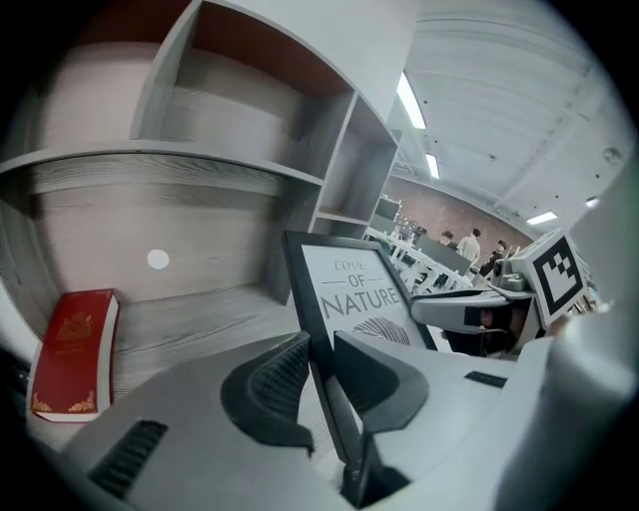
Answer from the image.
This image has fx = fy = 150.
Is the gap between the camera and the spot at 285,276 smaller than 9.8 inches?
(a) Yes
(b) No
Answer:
b
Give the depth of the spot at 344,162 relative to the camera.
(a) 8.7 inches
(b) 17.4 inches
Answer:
b
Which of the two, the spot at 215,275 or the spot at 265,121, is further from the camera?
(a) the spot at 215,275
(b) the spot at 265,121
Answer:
a
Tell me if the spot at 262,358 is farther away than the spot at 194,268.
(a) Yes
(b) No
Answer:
b
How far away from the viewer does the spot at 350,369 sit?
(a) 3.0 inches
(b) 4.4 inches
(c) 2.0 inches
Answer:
a
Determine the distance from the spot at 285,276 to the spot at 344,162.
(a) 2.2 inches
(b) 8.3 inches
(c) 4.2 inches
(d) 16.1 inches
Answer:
d
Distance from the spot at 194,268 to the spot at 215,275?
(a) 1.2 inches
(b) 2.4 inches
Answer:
b
